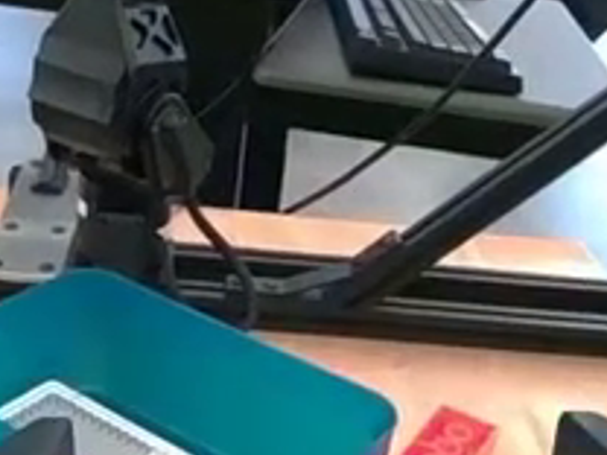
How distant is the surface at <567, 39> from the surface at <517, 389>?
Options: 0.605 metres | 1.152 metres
0.605 metres
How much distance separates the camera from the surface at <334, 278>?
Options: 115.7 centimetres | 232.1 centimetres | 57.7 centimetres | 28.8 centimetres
57.7 centimetres
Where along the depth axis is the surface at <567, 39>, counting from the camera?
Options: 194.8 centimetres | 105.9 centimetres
105.9 centimetres
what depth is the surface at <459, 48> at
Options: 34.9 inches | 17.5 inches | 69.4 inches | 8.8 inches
34.9 inches
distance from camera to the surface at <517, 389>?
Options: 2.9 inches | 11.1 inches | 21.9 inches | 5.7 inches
21.9 inches
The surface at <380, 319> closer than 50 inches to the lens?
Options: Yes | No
Yes
